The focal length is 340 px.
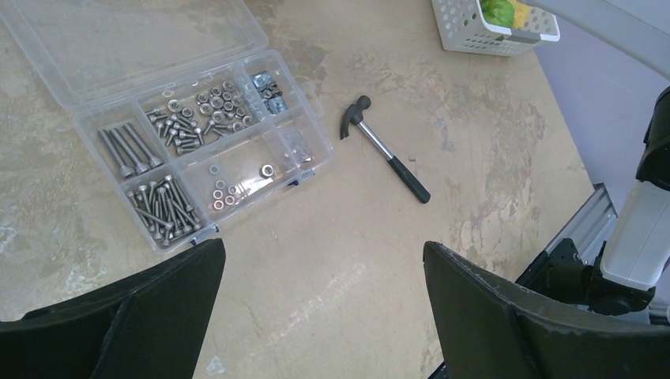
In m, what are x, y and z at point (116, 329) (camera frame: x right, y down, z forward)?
(-0.050, 0.031, 0.076)

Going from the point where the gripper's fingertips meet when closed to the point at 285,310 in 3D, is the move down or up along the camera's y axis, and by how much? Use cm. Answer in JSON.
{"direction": "down", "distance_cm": 10.1}

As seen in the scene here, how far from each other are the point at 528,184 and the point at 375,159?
33.0 centimetres

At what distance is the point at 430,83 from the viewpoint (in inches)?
20.60

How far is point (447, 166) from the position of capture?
1.676 feet

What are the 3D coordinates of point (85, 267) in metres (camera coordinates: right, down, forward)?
(-0.215, 0.063, 0.284)

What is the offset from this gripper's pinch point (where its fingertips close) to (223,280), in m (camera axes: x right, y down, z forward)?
(-0.107, 0.063, 0.186)

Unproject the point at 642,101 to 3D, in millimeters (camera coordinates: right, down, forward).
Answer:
(549, -165, 609)

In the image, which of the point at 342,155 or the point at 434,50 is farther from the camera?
the point at 434,50

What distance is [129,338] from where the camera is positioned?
0.08 metres

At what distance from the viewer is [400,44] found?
1.653 ft

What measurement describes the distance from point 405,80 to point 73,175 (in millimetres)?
416

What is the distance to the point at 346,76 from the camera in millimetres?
447

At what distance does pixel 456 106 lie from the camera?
21.33 inches

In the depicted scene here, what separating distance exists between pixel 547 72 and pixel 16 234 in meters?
0.86

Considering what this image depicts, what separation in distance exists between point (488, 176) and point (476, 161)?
0.04 meters

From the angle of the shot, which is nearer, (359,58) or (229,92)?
(229,92)

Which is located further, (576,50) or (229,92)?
(576,50)

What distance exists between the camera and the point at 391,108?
0.47 m

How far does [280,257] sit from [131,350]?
28.6cm

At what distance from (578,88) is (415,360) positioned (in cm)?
61.7

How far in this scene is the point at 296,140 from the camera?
38.9 centimetres

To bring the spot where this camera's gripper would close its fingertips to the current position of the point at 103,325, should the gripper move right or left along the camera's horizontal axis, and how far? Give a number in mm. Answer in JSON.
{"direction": "left", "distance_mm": 42}

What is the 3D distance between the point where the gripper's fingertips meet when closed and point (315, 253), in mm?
242

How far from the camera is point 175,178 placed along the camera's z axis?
32.3cm

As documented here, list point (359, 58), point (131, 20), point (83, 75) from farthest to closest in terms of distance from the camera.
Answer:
point (359, 58), point (131, 20), point (83, 75)

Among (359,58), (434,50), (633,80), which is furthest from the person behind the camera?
(633,80)
